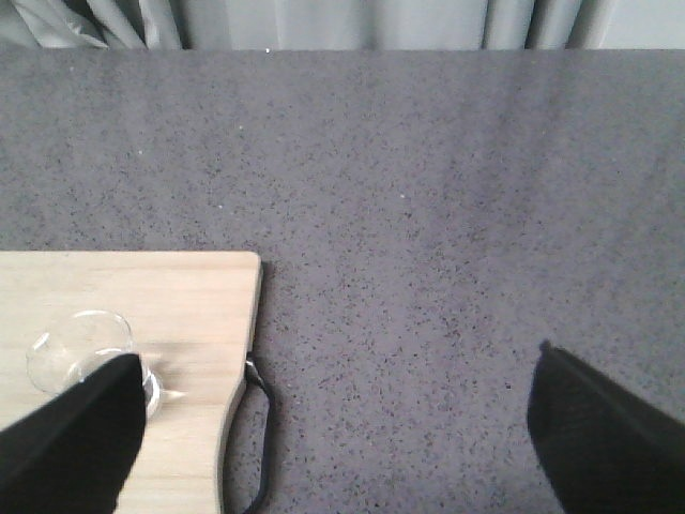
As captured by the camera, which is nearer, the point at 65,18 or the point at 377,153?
the point at 377,153

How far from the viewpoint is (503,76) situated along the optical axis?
1.858ft

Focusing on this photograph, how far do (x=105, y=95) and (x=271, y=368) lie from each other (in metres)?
0.37

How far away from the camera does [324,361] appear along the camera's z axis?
0.34 metres

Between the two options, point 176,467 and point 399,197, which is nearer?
point 176,467

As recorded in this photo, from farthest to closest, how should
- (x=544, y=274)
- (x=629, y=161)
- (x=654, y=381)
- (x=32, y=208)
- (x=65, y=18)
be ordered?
(x=65, y=18)
(x=629, y=161)
(x=32, y=208)
(x=544, y=274)
(x=654, y=381)

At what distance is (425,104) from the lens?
53.4 cm

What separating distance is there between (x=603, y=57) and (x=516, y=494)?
0.50m

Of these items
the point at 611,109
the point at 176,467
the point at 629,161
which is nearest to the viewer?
the point at 176,467

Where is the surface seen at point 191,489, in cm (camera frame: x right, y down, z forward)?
(-8.0, 12.6, 27.3)

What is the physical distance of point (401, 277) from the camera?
0.39m

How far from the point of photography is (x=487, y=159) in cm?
47.6

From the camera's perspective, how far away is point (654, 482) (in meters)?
0.07

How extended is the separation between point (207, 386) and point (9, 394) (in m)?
0.12

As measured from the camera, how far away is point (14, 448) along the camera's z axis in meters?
0.08

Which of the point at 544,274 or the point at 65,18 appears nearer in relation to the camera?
the point at 544,274

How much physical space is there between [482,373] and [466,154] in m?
0.22

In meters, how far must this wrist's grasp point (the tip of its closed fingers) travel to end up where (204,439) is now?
0.20

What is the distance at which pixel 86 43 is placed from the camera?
1.987 ft

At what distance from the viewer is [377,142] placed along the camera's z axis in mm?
493

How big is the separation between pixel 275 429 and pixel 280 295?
0.10 metres

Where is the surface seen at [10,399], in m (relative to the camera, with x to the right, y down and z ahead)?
(-0.197, 0.090, 0.309)

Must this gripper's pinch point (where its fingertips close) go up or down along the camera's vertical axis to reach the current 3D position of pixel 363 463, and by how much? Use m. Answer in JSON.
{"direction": "down", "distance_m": 0.092}

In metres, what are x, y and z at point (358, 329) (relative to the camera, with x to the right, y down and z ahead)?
(0.008, 0.057, 0.358)

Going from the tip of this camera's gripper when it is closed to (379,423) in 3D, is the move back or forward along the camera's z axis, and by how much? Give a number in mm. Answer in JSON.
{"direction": "forward", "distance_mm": 197}

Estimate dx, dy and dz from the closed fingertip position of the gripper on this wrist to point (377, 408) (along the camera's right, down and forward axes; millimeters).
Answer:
(18, 68, 203)

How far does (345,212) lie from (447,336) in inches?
5.41
